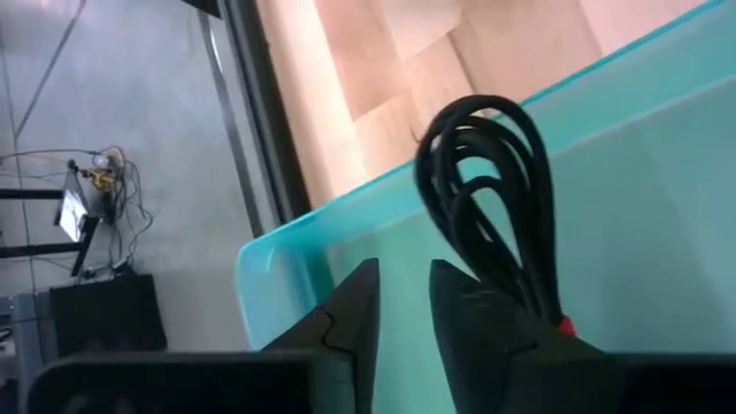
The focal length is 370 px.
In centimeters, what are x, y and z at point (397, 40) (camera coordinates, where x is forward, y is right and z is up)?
(21.9, 1.5, 10.0)

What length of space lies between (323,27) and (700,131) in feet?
0.702

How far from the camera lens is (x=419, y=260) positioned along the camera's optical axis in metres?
0.215

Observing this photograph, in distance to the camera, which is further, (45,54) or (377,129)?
(45,54)

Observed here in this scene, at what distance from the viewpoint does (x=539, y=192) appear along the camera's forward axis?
11.7 cm

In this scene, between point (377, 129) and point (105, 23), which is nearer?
point (377, 129)

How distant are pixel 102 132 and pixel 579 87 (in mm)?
2946

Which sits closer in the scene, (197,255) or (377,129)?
(377,129)

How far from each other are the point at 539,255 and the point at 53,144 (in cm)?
378.3

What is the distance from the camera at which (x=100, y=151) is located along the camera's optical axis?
2438 millimetres

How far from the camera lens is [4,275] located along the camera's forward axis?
3101 mm

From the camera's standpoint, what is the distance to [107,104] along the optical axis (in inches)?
92.75

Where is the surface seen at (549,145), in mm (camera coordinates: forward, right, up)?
(172, 82, 30)

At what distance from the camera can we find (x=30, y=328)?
5.947ft

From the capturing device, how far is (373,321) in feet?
0.287

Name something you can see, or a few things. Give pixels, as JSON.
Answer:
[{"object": "red band", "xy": [566, 327]}]

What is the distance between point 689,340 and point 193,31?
2.124 metres

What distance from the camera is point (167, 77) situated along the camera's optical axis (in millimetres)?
1949
